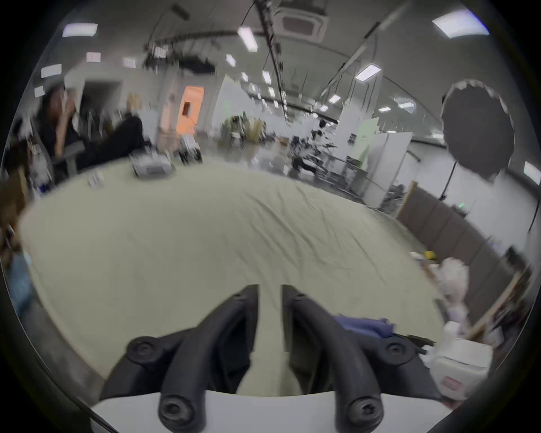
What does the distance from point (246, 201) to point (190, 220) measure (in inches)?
9.40

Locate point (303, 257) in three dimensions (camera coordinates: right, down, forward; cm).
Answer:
(8.3, 10.3, 39.2)

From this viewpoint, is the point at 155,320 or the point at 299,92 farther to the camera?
the point at 299,92

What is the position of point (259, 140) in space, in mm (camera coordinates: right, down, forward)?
(-507, -3454, 6730)

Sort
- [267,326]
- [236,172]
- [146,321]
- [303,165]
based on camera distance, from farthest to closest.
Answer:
[303,165] > [236,172] > [267,326] > [146,321]

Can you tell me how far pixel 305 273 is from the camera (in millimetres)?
342

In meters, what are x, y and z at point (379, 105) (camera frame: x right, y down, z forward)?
(4.642, -4.772, 4.692)

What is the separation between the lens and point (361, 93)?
415.4 cm

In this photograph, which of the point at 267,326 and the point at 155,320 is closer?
the point at 155,320

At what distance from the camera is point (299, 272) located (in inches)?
13.44

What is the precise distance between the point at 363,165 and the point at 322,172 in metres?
1.26

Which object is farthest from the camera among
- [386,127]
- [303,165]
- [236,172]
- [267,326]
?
[386,127]

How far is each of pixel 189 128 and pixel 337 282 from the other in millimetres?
7763

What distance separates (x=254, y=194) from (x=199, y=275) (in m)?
0.44

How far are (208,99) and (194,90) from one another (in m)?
0.90

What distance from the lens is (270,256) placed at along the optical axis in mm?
358

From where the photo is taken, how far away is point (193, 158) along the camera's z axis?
34.66 inches

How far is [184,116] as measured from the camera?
5.51 m

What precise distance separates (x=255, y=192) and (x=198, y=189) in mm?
240

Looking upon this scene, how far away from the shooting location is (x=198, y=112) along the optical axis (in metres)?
5.52

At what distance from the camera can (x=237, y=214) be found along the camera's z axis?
0.47m

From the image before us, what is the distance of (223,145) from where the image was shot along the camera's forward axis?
16.353ft
